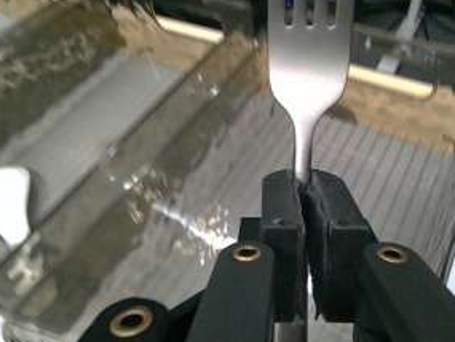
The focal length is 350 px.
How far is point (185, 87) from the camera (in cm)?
23.0
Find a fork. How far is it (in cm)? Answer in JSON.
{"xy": [308, 48], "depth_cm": 8.2}
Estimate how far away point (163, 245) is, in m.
0.240
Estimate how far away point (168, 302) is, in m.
0.218
